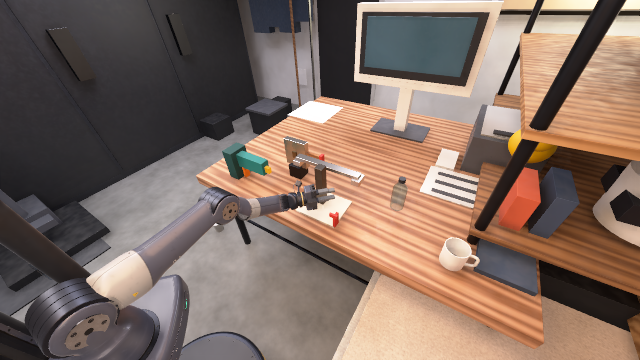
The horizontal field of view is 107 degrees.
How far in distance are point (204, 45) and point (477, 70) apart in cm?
312.3

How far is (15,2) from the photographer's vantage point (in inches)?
70.56

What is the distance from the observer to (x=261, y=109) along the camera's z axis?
318.9cm

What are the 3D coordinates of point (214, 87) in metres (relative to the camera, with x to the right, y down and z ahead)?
(-1.473, -1.291, 3.363)

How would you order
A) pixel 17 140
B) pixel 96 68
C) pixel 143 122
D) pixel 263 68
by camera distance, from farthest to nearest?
pixel 263 68 > pixel 143 122 > pixel 96 68 > pixel 17 140

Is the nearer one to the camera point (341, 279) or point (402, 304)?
point (402, 304)

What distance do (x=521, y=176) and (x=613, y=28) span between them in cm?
229.5

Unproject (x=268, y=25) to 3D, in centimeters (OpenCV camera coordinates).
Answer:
(-71.4, -214.2, 334.0)

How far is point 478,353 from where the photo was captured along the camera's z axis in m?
0.900

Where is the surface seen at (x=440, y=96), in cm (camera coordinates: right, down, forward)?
(148.2, -102.7, 296.3)

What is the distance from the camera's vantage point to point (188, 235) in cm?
62.0

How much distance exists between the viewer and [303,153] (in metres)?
1.291

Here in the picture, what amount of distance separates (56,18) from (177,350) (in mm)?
2866

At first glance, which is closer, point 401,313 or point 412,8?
point 401,313

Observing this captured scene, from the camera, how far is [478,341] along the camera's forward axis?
3.049ft

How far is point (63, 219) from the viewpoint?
85.88 inches

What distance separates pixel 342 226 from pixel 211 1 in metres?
3.377

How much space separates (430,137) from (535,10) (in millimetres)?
1090

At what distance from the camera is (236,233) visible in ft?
6.839

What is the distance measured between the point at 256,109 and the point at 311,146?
185.4 cm

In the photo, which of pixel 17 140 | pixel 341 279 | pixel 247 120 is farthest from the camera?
pixel 247 120

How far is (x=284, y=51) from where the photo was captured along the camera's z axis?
12.422ft

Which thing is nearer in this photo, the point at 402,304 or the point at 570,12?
the point at 402,304
